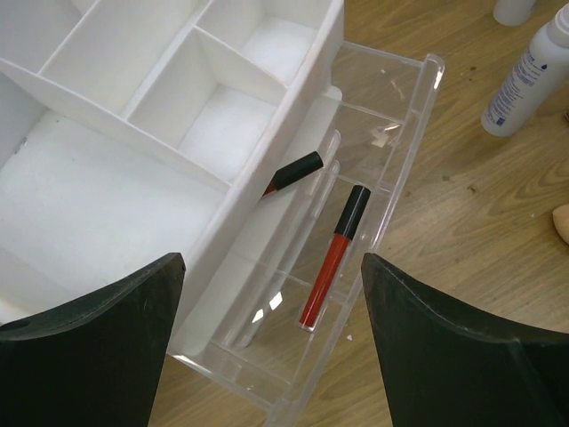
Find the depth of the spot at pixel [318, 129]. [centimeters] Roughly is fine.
27 centimeters.

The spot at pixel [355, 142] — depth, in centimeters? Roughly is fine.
42 centimeters.

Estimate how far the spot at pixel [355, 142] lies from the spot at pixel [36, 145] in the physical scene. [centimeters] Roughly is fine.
32 centimeters.

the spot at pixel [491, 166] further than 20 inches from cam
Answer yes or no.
No.

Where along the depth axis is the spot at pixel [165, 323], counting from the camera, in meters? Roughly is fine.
0.13 meters.

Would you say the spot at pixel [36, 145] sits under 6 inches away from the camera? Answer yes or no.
No.

